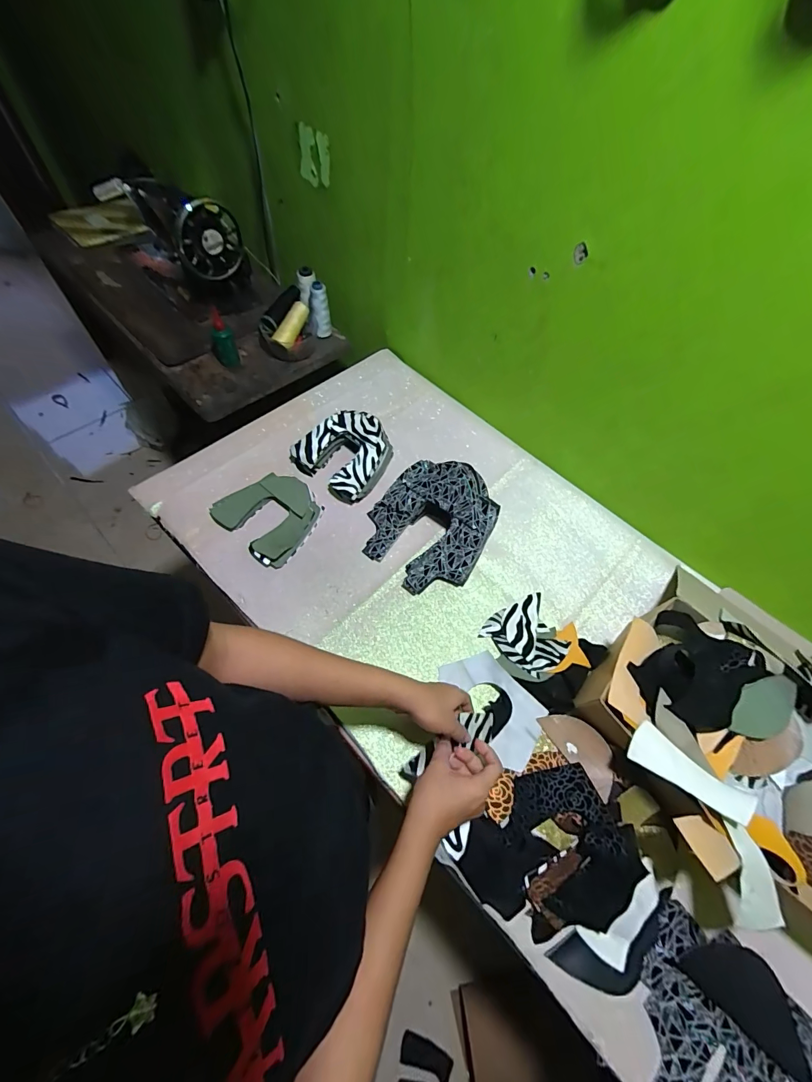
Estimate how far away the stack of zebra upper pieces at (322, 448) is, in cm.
74.4
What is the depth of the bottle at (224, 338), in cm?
85.2
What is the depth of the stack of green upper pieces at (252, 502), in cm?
68.8
